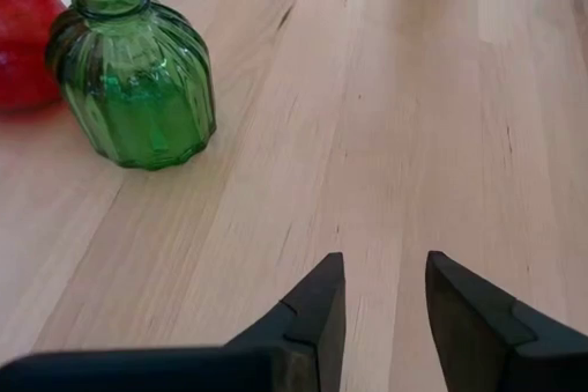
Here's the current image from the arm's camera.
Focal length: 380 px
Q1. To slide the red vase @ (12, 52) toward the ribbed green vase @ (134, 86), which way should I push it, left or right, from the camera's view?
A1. Right.

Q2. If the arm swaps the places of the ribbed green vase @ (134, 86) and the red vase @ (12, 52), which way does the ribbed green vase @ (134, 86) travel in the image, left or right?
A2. Left.

